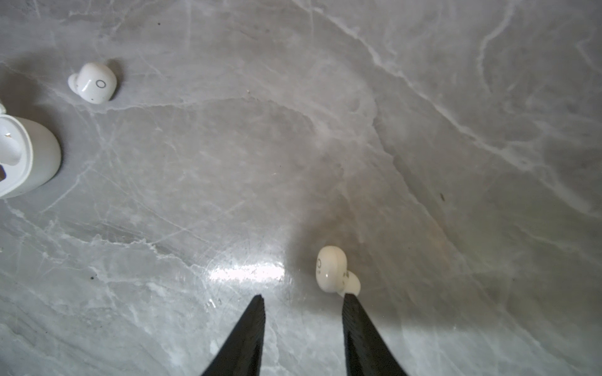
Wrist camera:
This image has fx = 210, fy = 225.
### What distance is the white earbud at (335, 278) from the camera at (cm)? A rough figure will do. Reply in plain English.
The depth of the white earbud at (335, 278) is 10 cm.

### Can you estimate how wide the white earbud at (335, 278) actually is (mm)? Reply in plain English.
In reality, the white earbud at (335, 278) is 16 mm wide.

